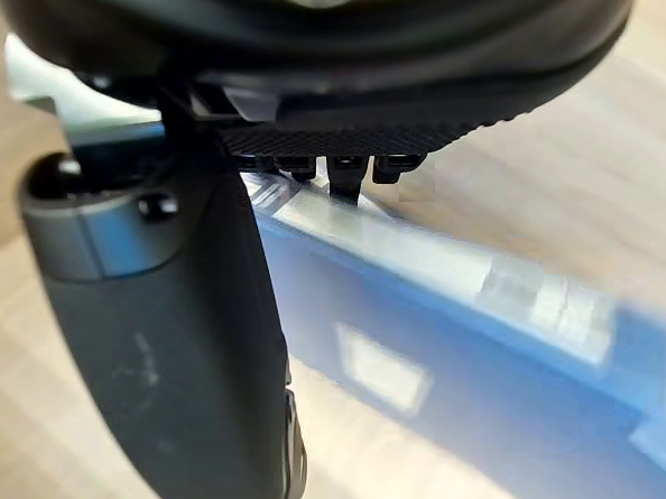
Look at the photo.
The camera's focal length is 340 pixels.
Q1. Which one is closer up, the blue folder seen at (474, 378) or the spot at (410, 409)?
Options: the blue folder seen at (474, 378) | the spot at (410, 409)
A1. the blue folder seen at (474, 378)

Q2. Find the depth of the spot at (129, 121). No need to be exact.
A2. 2 inches.

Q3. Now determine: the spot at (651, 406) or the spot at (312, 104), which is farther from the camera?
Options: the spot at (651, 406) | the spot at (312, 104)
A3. the spot at (651, 406)

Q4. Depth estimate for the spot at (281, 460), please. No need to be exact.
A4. 3 inches.

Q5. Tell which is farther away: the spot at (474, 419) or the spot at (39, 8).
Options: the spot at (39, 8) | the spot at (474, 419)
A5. the spot at (474, 419)

